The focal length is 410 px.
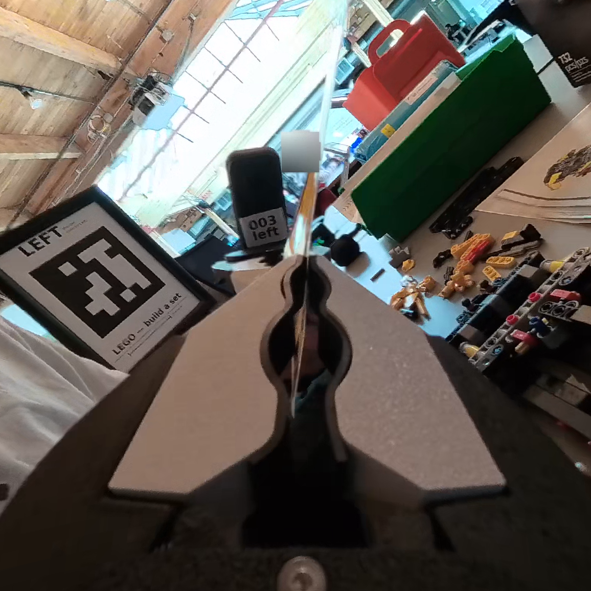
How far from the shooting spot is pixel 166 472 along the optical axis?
0.220 feet

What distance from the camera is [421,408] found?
3.00 inches

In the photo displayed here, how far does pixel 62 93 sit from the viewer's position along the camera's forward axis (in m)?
4.712

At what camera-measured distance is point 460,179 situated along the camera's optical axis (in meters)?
0.551

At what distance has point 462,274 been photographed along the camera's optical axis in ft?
1.081

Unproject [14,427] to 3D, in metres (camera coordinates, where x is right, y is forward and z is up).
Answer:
(-0.220, 0.333, -0.105)

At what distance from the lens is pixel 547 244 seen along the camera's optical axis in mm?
289

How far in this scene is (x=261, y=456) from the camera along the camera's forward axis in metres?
0.069

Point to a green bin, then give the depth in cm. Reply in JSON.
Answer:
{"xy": [446, 150], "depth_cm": 53.7}

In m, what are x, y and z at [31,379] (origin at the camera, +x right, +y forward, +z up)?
(-0.239, 0.385, -0.077)

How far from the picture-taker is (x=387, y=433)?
0.236 feet

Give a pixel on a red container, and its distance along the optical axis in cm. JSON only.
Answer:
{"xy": [404, 70], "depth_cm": 133.2}
